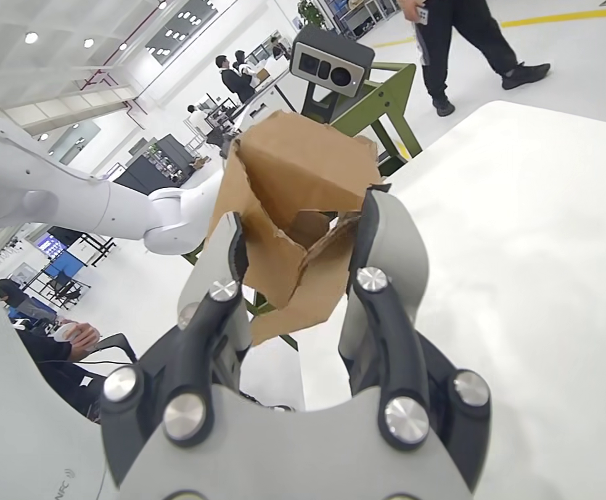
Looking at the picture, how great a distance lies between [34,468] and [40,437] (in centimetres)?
2.6

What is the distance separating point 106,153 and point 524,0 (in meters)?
6.724

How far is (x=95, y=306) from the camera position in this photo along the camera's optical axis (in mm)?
3840

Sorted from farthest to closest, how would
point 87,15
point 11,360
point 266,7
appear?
point 266,7, point 87,15, point 11,360

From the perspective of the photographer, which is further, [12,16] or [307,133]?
[12,16]

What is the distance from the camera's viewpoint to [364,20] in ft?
16.381

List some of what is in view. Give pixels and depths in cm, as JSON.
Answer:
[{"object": "carton", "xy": [299, 179], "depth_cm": 12.7}]

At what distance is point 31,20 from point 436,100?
5435 mm

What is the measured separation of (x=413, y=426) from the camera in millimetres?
59

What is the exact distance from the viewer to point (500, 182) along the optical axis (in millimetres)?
458

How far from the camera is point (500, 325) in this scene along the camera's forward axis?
34.3 centimetres

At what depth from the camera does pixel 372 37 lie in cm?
464.8

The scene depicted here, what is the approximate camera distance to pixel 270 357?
1.479 metres

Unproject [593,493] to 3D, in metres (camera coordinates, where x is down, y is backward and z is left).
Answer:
(0.191, -0.218, -0.226)

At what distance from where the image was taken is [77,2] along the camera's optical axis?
152.47 inches

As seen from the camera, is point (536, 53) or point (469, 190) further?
point (536, 53)

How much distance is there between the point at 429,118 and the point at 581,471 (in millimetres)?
2329

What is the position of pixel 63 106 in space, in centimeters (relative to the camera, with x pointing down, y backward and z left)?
(-255.9, -492.4, 435.8)
